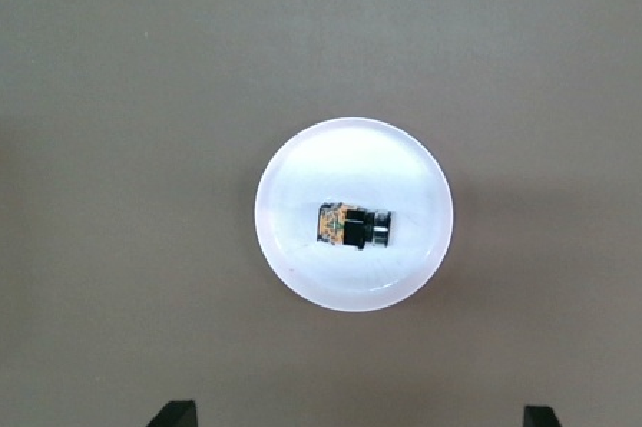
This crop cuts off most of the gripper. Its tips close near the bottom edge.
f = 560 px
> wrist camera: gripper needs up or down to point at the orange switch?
up
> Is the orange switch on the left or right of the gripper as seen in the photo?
left
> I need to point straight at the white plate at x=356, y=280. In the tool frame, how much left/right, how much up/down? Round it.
left 3 cm and down 5 cm
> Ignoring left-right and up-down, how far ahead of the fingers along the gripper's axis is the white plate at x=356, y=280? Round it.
38 cm
